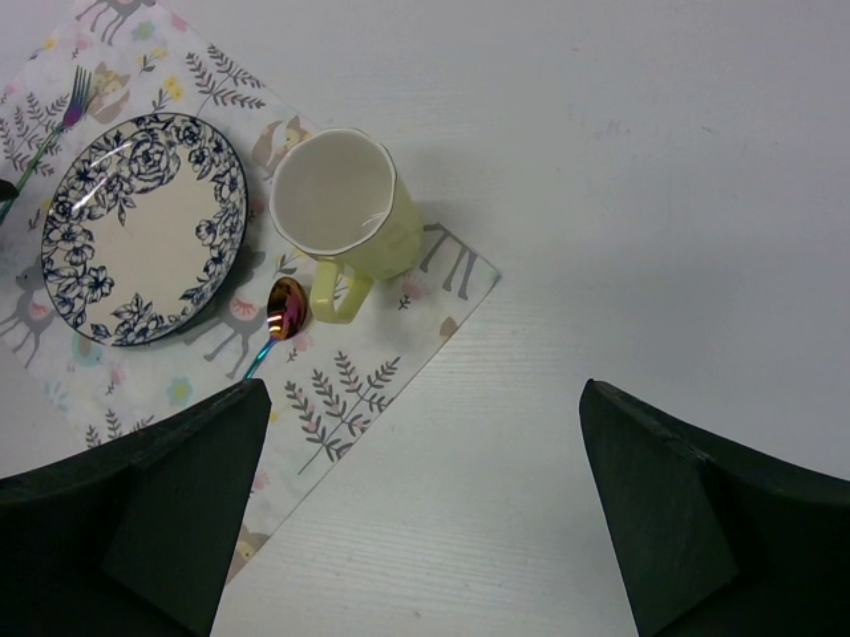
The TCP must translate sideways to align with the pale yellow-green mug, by 0.057 m left.
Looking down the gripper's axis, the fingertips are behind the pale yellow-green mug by 0.214 m.
